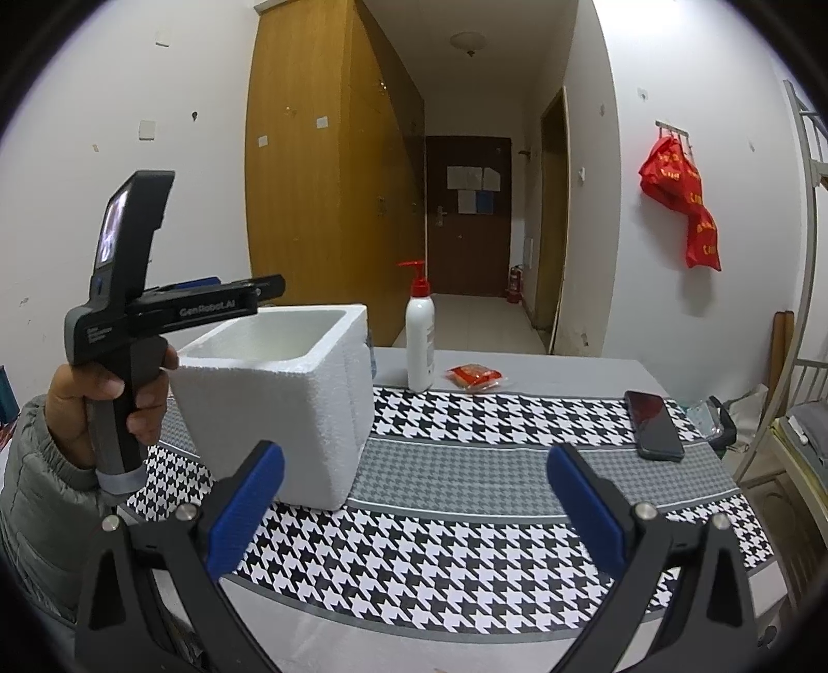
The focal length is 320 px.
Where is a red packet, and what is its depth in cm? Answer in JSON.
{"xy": [474, 376], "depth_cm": 50.3}
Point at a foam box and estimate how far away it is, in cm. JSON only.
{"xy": [311, 409], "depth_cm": 23.2}
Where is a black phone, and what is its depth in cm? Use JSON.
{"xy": [652, 425], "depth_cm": 36.4}
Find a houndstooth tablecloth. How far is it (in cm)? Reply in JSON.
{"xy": [466, 544], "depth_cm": 25.2}
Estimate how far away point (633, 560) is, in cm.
4.8
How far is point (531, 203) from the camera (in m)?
3.000
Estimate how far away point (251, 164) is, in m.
1.342
